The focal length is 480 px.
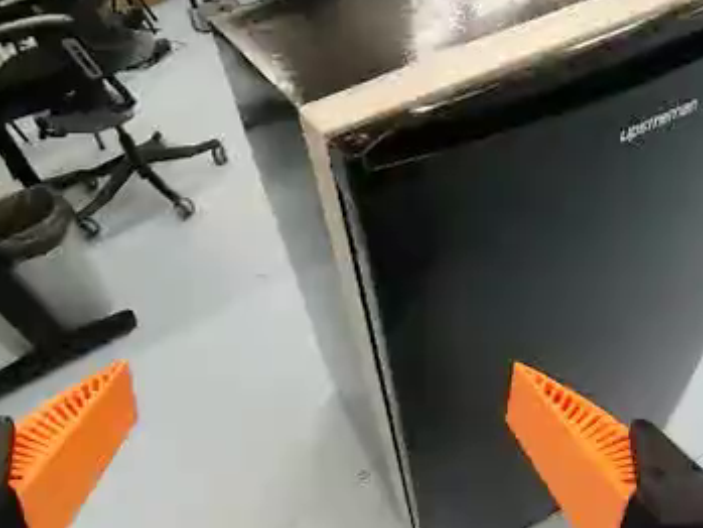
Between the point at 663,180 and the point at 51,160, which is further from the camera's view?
the point at 51,160

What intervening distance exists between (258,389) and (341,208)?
0.828m

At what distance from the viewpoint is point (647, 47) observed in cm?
33.5

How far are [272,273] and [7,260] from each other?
2.076 feet

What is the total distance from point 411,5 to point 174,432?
93.3 centimetres

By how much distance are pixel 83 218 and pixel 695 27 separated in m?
1.766

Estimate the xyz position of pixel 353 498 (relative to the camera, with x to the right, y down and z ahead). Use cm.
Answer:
(0.3, 42.1, 86.0)

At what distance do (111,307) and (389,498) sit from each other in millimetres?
937

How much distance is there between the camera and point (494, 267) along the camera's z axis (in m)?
0.379

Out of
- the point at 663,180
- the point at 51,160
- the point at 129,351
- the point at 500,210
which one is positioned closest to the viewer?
the point at 500,210

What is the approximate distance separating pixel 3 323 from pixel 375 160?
1.213 m

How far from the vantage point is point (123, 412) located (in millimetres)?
169

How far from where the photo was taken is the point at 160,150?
1.821 m

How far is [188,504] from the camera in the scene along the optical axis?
889 millimetres

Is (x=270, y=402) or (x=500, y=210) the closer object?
(x=500, y=210)

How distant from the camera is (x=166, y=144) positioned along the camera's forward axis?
2.118 metres

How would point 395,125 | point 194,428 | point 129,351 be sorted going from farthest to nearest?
point 129,351, point 194,428, point 395,125

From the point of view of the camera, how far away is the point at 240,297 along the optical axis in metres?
1.301

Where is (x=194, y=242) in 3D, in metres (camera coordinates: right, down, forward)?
(-0.507, -0.067, 1.528)

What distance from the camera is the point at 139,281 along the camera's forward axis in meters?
1.422

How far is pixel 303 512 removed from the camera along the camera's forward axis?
851 millimetres

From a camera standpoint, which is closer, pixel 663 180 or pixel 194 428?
pixel 663 180

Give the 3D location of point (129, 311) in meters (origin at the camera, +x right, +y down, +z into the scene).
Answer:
(-0.599, 0.129, 1.270)
